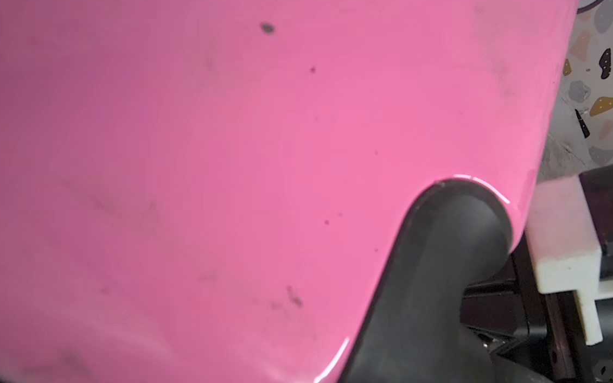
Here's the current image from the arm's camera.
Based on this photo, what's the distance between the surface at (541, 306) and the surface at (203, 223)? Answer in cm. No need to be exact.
About 17 centimeters.
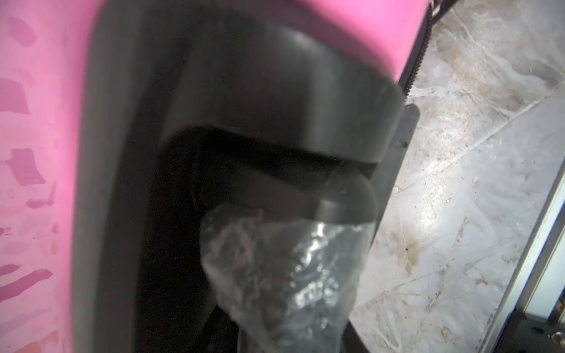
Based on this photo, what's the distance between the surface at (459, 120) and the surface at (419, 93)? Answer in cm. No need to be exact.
About 5 centimeters.
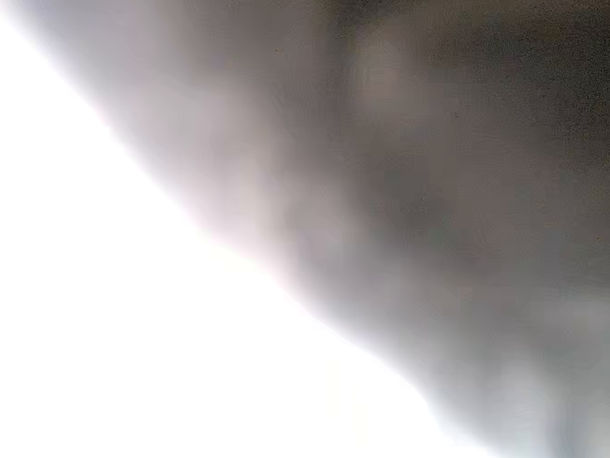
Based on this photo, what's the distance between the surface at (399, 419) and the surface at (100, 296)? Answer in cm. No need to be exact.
About 21 centimeters.
